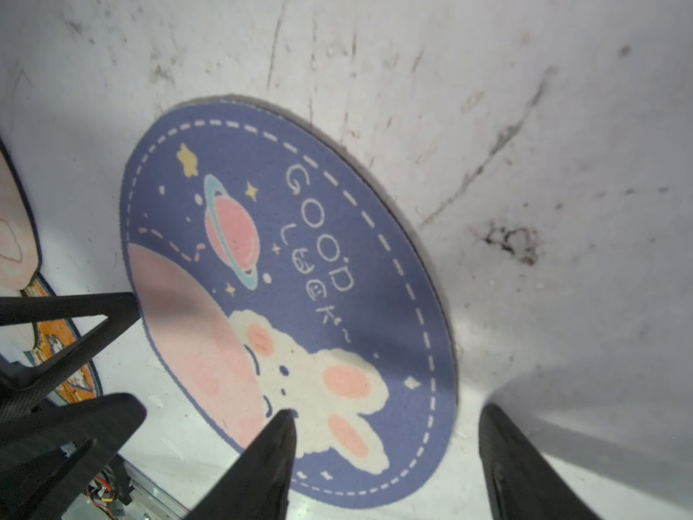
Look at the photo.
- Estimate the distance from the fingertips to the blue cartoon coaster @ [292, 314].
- 5.2 centimeters
